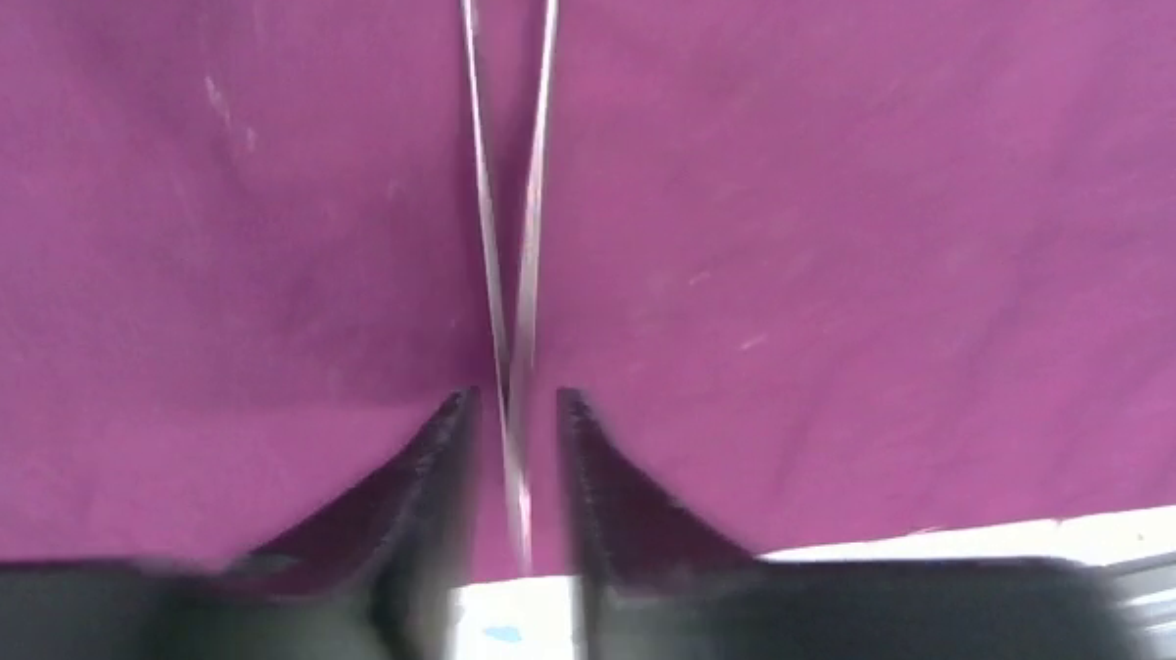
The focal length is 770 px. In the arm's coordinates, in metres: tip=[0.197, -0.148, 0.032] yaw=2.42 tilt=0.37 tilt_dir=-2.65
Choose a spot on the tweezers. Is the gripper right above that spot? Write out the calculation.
Tweezers: pixel (534, 183)
Where the gripper would land: (511, 344)
Error right in the image ≈ 0.005 m
Error up in the image ≈ 0.037 m
Image right, in the arm's axes = (cos(yaw), sin(yaw)) = (cos(2.42), sin(2.42)) = (-0.751, 0.661)
Image up, in the arm's axes = (-sin(yaw), cos(yaw)) = (-0.661, -0.751)
Move = error right · image right + error up · image up = 0.005 · (-0.751, 0.661) + 0.037 · (-0.661, -0.751) = (-0.028, -0.024) m
Target = tip + move = (0.197, -0.148) + (-0.028, -0.024) = (0.169, -0.172) m
Length of the move = √((-0.028)² + (-0.024)²) = 0.037 m
Lined up (within 0.02 m)? 0.037 ≥ 0.02, so no
